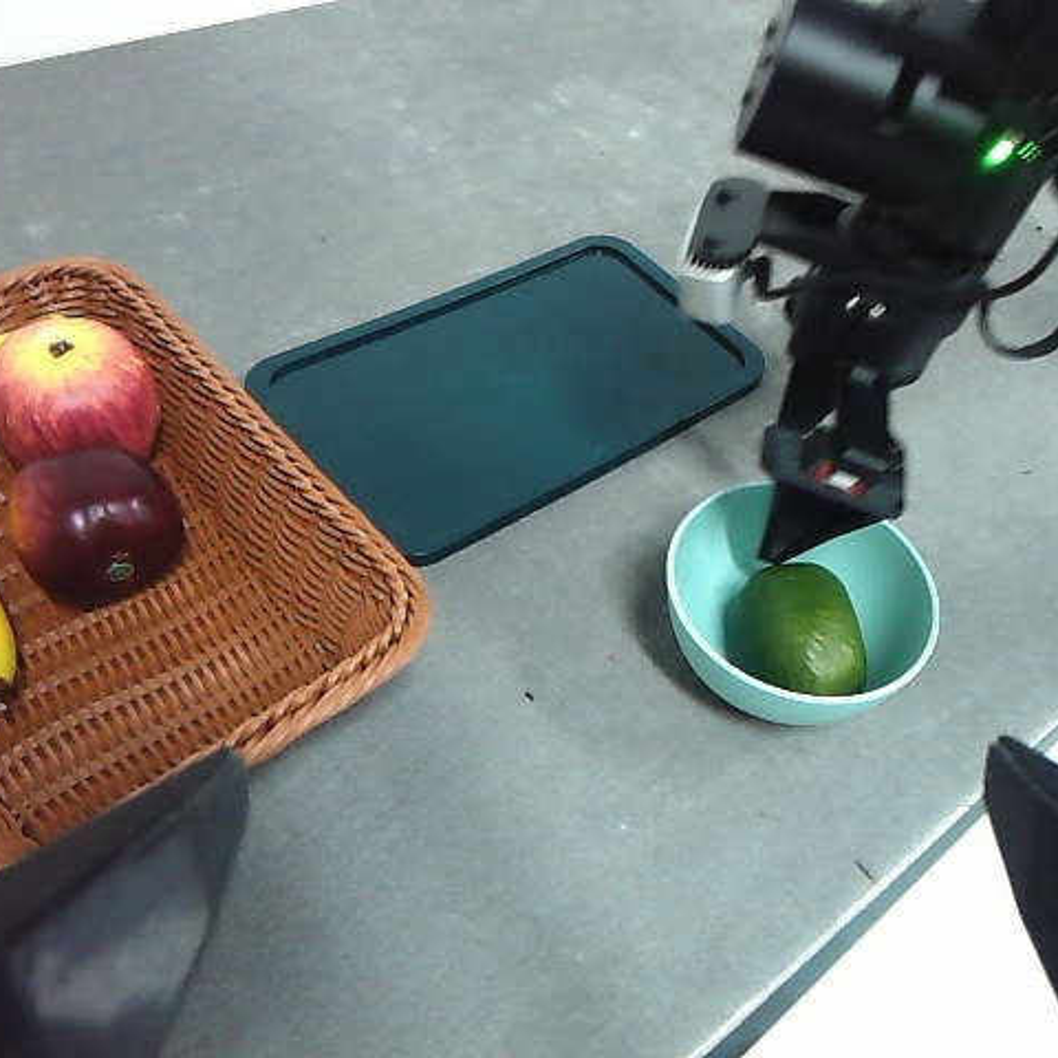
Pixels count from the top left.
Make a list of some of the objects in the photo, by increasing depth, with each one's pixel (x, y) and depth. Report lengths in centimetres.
1. dark red apple: [95, 525]; 40.2 cm
2. green avocado: [794, 627]; 43.9 cm
3. turquoise bowl: [710, 554]; 47.6 cm
4. dark green tray: [448, 419]; 54.1 cm

